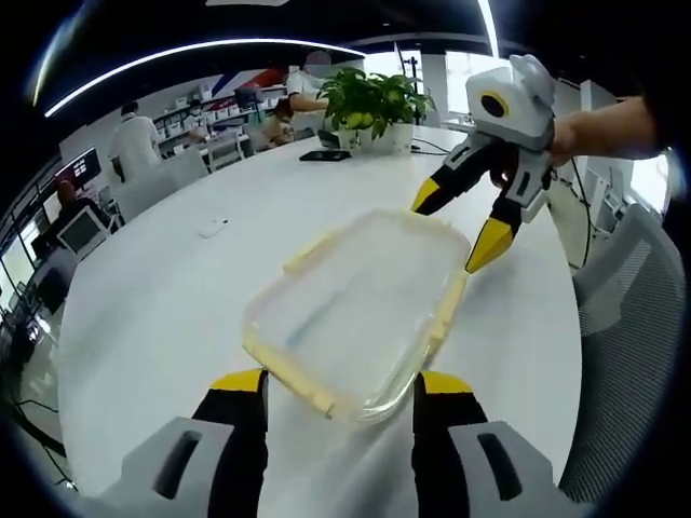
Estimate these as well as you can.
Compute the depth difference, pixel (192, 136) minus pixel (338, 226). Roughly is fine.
about 274 cm

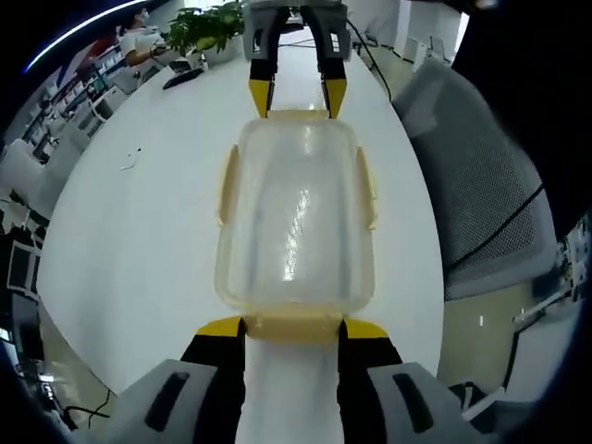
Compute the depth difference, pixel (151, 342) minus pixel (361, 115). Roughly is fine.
about -15 cm

